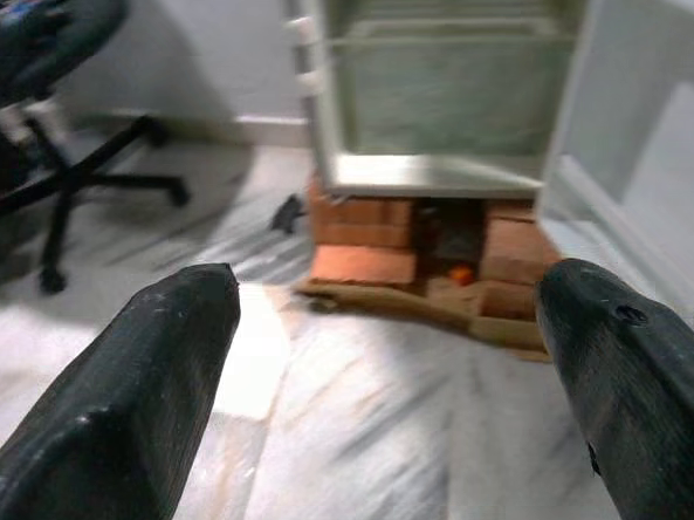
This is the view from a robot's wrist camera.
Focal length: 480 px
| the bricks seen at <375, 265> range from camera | 95 centimetres |
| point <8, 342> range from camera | 100 centimetres |
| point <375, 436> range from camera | 80 centimetres |
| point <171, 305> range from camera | 7 centimetres |
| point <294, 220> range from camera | 115 centimetres |
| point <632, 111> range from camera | 52 centimetres |
